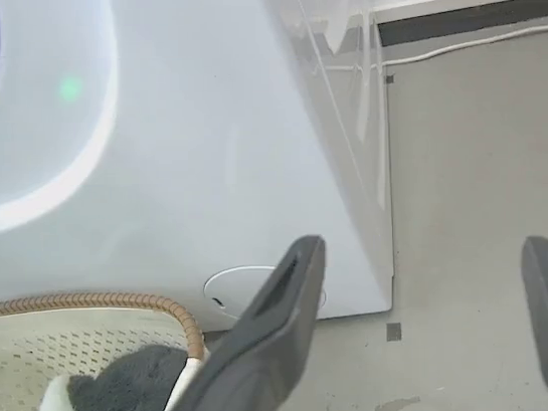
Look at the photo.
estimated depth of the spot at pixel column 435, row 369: 48.6 centimetres
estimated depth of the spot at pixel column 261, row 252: 44.8 centimetres
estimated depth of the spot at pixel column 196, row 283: 48.8 centimetres
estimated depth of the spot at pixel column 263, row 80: 32.5 centimetres
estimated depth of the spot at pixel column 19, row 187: 44.8 centimetres
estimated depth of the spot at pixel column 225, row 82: 33.1 centimetres
